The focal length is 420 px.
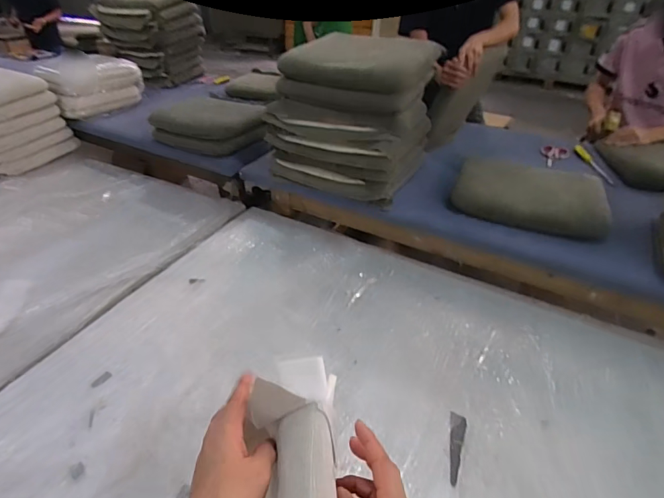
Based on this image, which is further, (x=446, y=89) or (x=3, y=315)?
(x=446, y=89)

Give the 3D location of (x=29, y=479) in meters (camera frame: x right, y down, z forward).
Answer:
(-0.583, 0.444, 0.752)

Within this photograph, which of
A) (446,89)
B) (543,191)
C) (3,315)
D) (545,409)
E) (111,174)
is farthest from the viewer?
(111,174)

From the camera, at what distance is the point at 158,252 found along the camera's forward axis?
135.7 cm

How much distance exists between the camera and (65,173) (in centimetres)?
180.7

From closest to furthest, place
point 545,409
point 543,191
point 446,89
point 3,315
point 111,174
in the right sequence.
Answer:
1. point 545,409
2. point 3,315
3. point 543,191
4. point 446,89
5. point 111,174

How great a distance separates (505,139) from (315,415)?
1.707 meters

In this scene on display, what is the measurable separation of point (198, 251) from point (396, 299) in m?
0.668

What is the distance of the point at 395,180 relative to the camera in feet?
4.460

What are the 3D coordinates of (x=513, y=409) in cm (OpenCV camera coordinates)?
(39.3, 35.1, 95.4)

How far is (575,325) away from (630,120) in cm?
129.1

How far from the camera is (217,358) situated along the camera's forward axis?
1.017 meters

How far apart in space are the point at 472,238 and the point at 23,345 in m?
1.327

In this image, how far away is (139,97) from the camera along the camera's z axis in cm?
213.1

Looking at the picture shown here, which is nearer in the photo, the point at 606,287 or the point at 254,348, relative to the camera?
the point at 254,348

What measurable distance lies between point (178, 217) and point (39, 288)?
1.639 feet

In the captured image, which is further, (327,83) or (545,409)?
(327,83)

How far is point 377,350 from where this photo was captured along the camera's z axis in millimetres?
1090

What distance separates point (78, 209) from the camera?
154.6cm

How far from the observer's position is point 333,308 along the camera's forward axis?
1.185m

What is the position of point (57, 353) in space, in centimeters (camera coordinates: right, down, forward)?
(-70.8, 26.9, 101.2)

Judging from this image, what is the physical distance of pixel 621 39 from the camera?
1900 mm

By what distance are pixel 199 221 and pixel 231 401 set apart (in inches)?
44.17
